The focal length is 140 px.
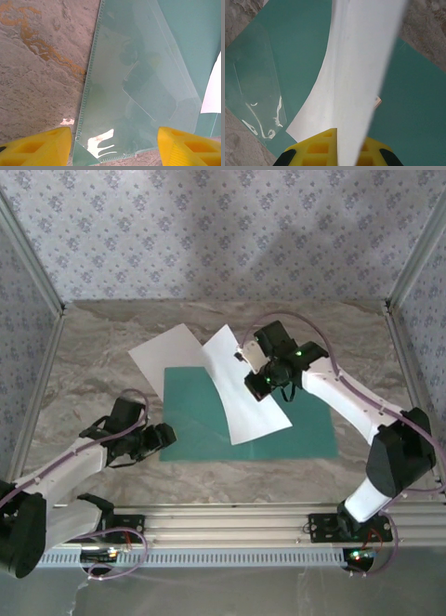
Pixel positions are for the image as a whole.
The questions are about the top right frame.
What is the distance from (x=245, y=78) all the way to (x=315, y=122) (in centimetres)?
16.0

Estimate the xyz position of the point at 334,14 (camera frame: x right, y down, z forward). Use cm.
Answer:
(-0.2, -12.6, 24.8)

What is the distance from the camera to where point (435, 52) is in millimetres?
233

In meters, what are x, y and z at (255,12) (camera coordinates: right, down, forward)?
(-0.160, -0.140, 0.266)

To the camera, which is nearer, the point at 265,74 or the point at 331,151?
the point at 331,151

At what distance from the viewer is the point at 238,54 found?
0.859 ft

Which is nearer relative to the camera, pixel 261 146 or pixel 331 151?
pixel 331 151

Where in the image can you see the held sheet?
(363,52)

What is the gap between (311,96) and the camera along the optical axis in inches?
9.60

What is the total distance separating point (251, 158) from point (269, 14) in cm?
27.7

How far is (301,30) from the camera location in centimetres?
25.4

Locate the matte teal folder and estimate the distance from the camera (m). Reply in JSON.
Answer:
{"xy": [411, 104], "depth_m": 0.230}

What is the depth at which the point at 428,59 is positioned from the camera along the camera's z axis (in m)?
0.23

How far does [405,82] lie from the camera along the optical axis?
23.3 cm

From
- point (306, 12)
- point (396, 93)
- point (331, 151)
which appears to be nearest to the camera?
point (331, 151)

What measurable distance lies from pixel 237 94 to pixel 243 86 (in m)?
0.02

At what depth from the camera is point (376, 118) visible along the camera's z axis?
0.765 ft

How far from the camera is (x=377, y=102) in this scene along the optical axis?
0.23 m

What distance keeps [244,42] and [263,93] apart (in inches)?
4.26
